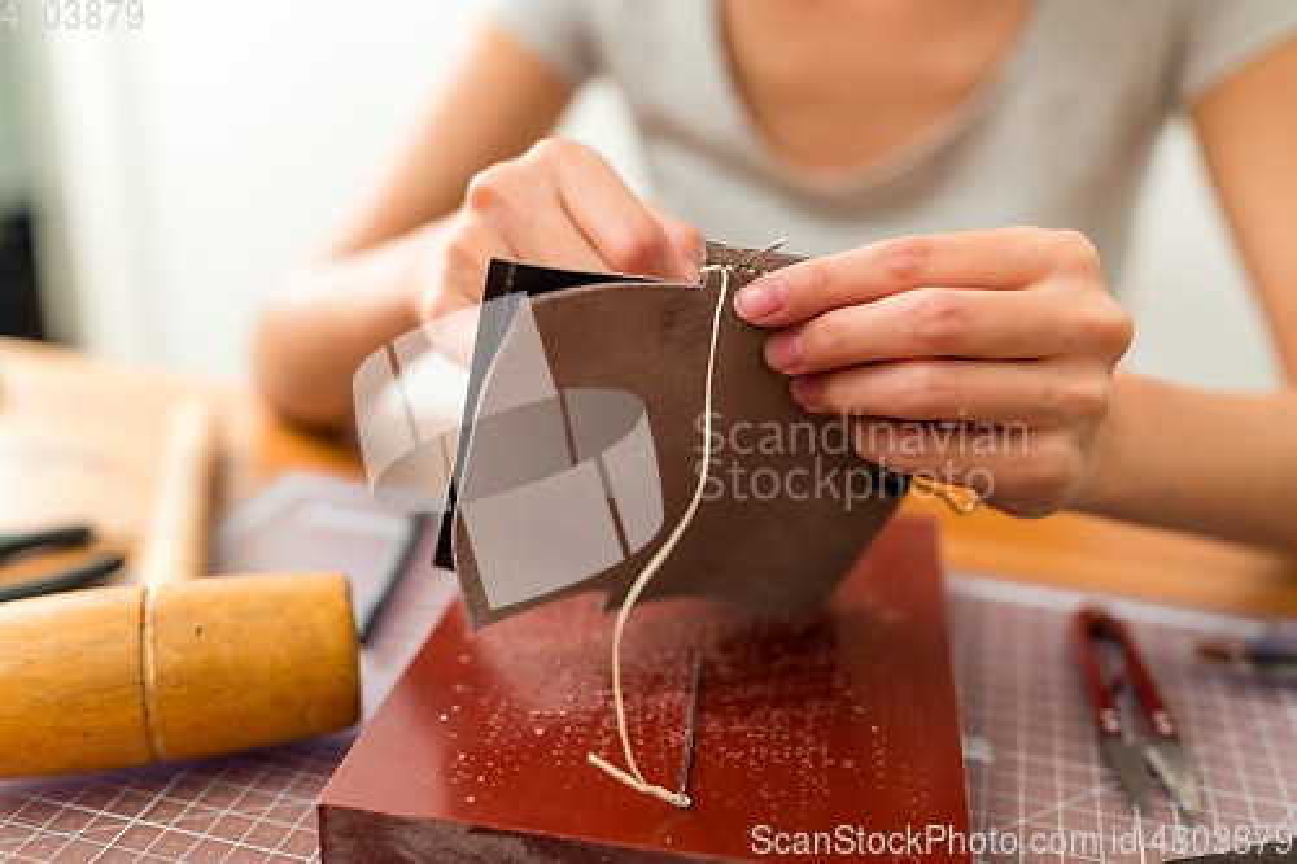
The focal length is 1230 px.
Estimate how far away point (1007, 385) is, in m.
0.29
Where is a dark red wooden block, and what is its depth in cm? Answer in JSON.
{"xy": [756, 732], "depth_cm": 30.4}
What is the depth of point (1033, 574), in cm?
45.1
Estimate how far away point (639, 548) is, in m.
0.33
